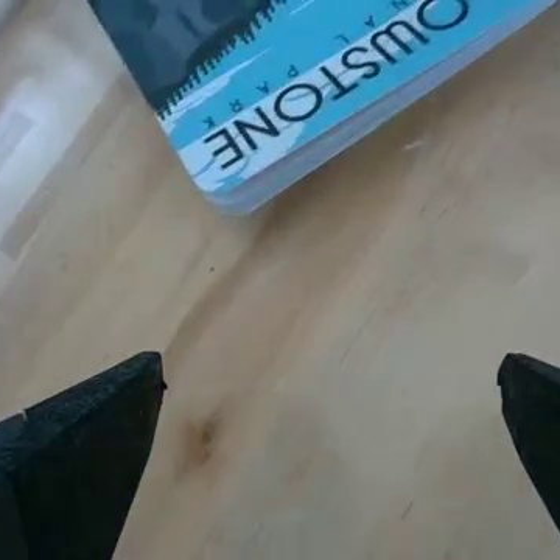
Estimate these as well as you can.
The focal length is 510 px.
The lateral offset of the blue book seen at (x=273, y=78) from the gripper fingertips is 0.9 cm left.
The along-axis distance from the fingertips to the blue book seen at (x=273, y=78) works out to 8.5 cm.
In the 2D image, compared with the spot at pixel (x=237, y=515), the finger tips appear higher.
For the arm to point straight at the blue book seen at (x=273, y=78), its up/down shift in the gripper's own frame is 6.3 cm up.
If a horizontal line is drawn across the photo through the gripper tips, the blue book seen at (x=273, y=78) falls above it.
